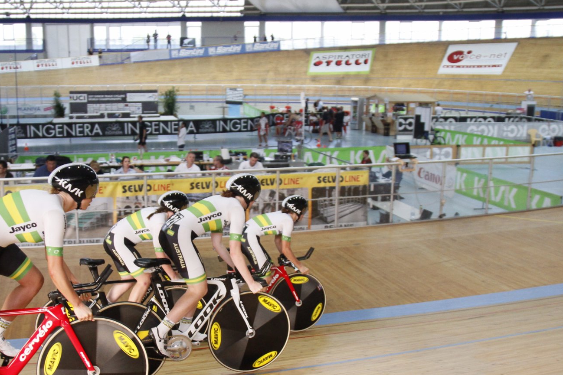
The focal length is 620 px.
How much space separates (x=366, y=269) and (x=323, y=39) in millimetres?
31365

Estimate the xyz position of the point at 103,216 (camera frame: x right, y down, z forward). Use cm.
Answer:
(-244, 40, 828)

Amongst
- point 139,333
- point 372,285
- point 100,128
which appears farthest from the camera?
point 100,128

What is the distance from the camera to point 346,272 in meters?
7.07

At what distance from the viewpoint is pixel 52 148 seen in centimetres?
1999

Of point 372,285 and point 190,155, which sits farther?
point 190,155

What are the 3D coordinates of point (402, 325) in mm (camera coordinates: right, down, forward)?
(1057, 1208, 5398)

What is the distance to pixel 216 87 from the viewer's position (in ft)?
116

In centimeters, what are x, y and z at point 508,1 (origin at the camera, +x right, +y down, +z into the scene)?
(1273, -1043, 3624)

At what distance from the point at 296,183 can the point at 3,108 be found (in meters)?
22.8

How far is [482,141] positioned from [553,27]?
49.7ft

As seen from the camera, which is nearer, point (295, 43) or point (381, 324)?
point (381, 324)

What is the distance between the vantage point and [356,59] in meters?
36.6

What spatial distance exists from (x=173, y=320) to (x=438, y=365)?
1937 mm

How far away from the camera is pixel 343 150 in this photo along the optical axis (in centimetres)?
1560

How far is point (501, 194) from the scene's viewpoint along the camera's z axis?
34.8 feet

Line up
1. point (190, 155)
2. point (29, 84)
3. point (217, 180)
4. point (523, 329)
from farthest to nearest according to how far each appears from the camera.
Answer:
point (29, 84) → point (190, 155) → point (217, 180) → point (523, 329)

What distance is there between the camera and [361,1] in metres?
40.0

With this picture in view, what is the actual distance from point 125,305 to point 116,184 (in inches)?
189

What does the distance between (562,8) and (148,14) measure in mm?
26870

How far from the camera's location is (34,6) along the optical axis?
4308 centimetres

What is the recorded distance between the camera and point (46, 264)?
743 cm

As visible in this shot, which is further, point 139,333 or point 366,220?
point 366,220
